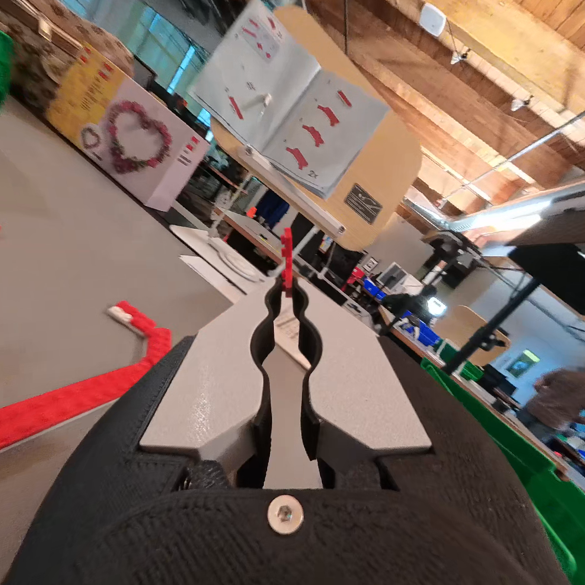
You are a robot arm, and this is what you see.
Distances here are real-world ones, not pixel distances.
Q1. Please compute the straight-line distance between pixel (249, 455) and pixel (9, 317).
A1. About 6.9 inches.

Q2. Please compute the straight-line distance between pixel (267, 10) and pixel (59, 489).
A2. About 23.0 inches.

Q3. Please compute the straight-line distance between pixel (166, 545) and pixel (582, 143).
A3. About 195.3 inches.

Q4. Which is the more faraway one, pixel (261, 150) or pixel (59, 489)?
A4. Pixel (261, 150).

